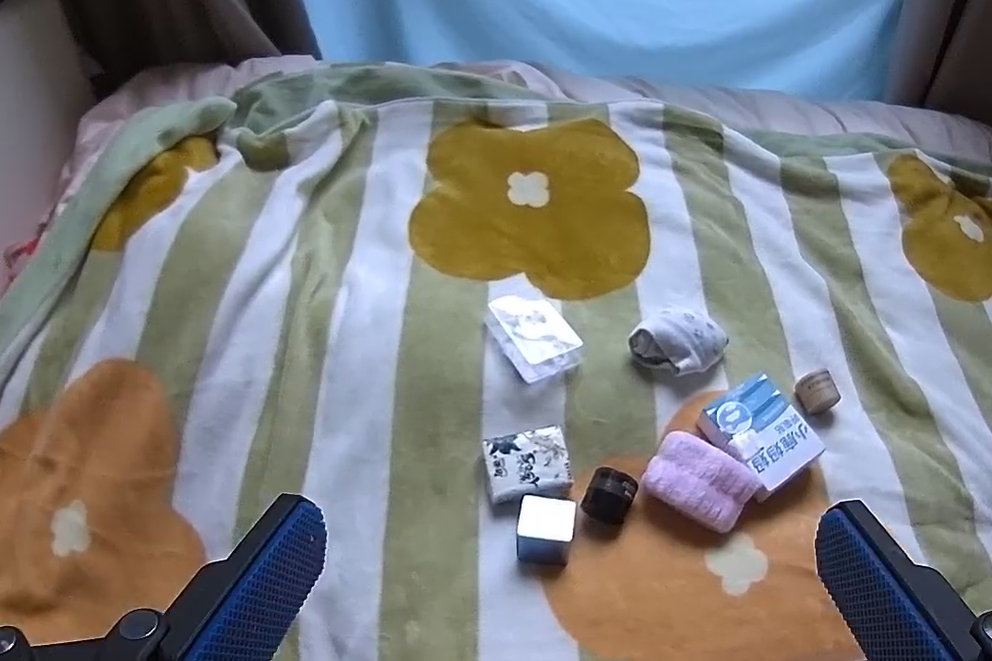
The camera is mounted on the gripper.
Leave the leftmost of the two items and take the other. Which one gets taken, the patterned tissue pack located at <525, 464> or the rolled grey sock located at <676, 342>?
the rolled grey sock
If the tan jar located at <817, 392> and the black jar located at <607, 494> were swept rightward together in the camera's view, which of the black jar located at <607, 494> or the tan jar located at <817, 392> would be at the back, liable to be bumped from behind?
the black jar
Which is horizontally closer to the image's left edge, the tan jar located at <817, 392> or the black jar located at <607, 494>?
the black jar
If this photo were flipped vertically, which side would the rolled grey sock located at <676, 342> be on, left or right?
right
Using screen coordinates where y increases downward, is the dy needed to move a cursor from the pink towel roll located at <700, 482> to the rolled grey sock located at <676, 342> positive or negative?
negative
